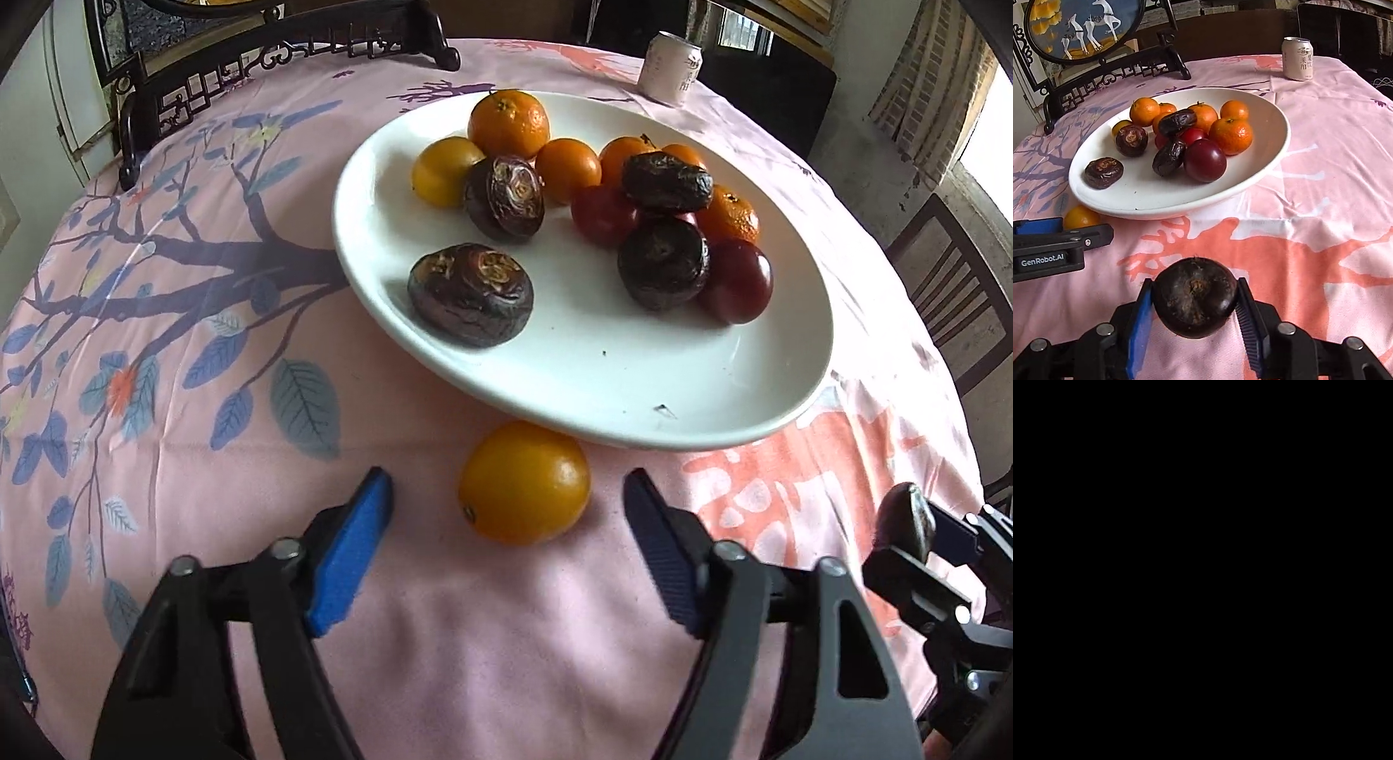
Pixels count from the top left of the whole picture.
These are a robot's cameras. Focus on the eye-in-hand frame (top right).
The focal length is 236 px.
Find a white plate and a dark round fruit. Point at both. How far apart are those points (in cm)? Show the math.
White plate: at (1261, 118), depth: about 25.6 cm
Dark round fruit: at (1196, 303), depth: about 10.3 cm
Gap in the image plane: about 18.3 cm
Depth gap = 25.6 - 10.3 = 15.3 cm
Distance = sqrt(gap in the image plane^2 + depth gap^2) = sqrt(18.3^2 + 15.3^2) = 23.9 cm
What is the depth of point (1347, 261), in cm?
14.3
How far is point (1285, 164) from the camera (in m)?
0.223
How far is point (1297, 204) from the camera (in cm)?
19.1
